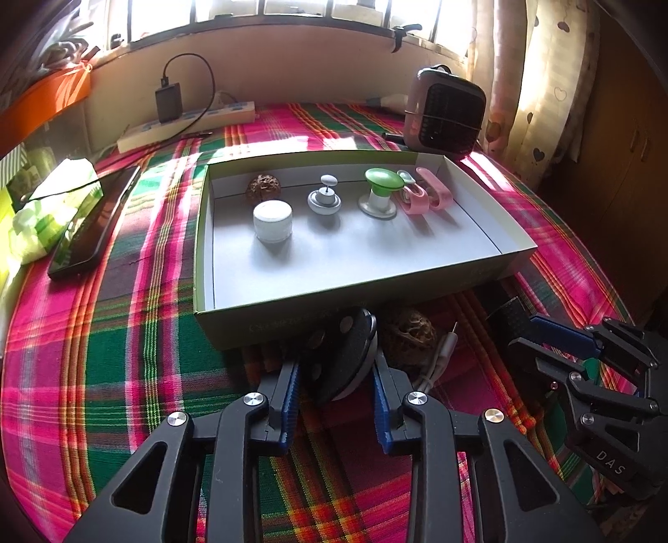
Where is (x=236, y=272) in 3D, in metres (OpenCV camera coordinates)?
(-0.062, -0.007, 0.155)

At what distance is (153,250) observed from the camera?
16.0 centimetres

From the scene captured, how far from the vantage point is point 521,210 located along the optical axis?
0.279 meters

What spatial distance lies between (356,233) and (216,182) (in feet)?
0.411

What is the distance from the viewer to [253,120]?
351 millimetres

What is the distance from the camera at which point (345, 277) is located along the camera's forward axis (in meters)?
0.163

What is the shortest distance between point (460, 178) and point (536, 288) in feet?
0.439

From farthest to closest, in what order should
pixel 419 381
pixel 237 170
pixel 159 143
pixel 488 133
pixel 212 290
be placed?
1. pixel 488 133
2. pixel 159 143
3. pixel 237 170
4. pixel 212 290
5. pixel 419 381

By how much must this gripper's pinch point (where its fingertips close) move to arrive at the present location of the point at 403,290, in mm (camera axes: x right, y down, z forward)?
(37, -31, 2)

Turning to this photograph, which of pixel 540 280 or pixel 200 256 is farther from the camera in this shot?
pixel 540 280

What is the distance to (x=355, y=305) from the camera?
0.126m

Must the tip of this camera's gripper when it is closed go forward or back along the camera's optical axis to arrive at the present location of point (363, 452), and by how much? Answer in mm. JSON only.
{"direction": "back", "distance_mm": 29}

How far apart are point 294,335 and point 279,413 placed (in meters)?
0.060

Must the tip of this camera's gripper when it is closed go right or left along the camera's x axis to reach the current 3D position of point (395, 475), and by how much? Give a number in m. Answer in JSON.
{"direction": "right", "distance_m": 0.029}

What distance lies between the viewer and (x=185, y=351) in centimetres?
12.1

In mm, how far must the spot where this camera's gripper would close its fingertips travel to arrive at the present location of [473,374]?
85

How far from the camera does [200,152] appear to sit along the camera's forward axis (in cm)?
26.9

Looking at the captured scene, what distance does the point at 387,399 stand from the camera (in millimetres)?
79

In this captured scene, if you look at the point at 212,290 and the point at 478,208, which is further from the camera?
the point at 478,208

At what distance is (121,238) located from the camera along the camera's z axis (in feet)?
0.546

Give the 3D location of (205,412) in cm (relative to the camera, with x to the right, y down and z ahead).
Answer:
(-6.3, 6.3, 10.4)

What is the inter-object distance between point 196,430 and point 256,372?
5.6cm

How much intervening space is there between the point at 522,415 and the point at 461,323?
77 millimetres

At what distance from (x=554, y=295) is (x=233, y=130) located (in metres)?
0.465

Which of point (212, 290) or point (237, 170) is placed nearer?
point (212, 290)

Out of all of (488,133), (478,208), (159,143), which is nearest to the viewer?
(478,208)

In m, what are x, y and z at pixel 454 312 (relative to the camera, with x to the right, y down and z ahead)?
(0.080, 0.019, 0.158)
